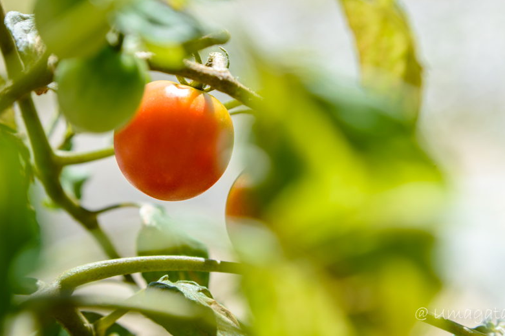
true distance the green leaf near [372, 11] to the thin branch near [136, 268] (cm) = 9
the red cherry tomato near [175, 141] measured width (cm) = 3
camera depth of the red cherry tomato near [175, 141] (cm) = 21
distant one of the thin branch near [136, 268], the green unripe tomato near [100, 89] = thin branch
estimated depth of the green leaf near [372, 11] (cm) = 17
